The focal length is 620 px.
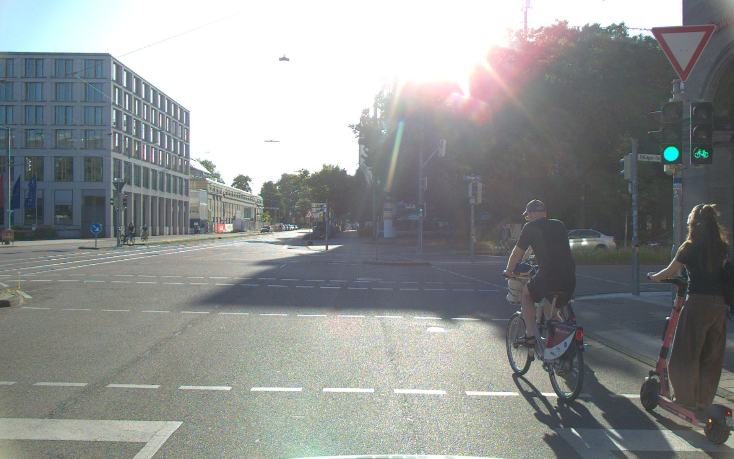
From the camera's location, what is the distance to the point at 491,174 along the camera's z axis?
141ft

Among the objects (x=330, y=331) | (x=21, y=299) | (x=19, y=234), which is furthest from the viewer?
(x=19, y=234)

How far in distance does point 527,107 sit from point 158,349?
123 feet

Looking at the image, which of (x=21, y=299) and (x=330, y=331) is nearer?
(x=330, y=331)

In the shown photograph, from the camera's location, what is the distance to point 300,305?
40.9 ft

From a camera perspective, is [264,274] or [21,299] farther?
[264,274]

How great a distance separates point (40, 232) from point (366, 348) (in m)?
75.0

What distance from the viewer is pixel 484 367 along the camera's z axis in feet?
23.4

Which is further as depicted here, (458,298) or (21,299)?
(458,298)

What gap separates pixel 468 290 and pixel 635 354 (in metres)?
7.90

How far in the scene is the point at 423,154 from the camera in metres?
43.8

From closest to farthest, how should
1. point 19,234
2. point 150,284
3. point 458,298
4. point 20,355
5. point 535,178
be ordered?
point 20,355, point 458,298, point 150,284, point 535,178, point 19,234

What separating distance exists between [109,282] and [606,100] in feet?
123

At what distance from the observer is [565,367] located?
5.79m

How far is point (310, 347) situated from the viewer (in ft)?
26.6

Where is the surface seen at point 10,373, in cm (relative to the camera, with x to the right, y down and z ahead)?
(-372, 144, 635)

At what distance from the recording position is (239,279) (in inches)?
689

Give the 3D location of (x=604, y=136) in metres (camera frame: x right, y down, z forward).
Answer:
(15.94, -5.87, 42.53)

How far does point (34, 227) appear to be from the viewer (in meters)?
68.1

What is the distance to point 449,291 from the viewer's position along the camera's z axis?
51.1 feet

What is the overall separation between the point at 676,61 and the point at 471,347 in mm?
4658

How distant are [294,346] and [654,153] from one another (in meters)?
10.2

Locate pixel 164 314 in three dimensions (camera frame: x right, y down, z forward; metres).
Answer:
(-3.61, 1.46, 10.71)
